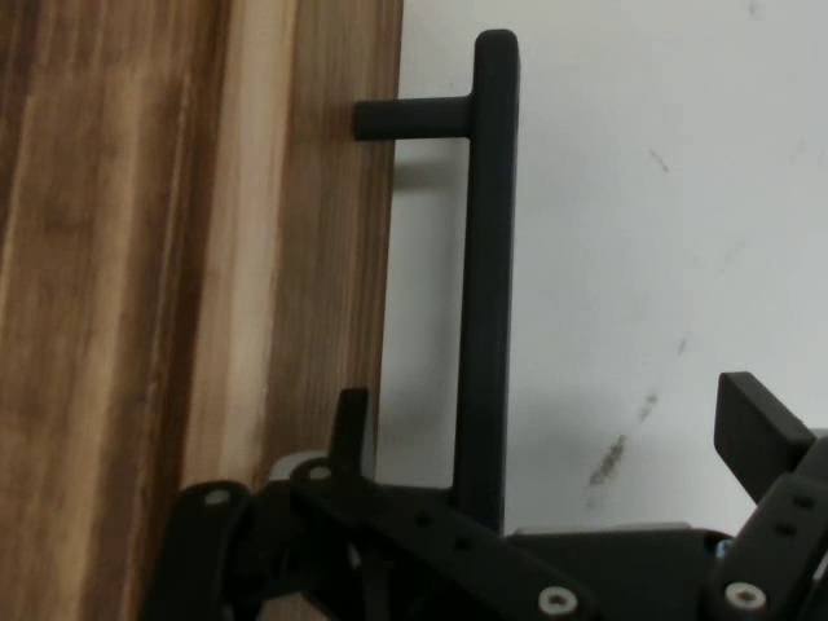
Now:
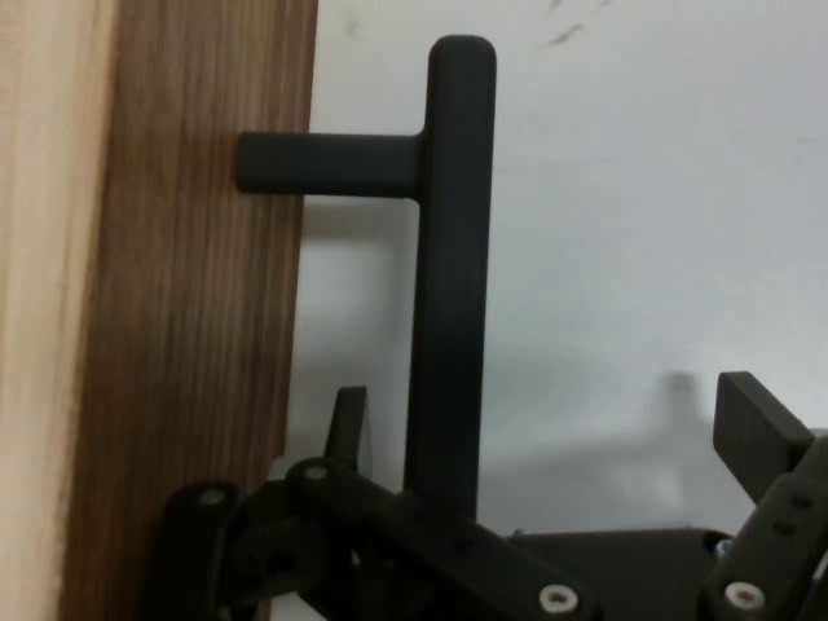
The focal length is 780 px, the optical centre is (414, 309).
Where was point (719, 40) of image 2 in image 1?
out of view
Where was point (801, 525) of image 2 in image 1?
on the gripper
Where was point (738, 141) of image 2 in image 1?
out of view
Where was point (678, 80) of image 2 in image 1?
out of view
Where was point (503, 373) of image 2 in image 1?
out of view
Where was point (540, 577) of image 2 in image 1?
on the gripper
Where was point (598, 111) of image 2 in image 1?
out of view
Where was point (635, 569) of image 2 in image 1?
on the gripper
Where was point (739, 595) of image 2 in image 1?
on the gripper
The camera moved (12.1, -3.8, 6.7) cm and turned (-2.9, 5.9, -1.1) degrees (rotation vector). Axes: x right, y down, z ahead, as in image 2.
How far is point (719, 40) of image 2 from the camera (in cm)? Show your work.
In image 1: out of view, so can't triangulate
Depth by eye: about 22.0 cm
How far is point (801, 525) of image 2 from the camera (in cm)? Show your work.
In image 1: it moves with the camera, so can't triangulate
Depth by eye: about 10.6 cm
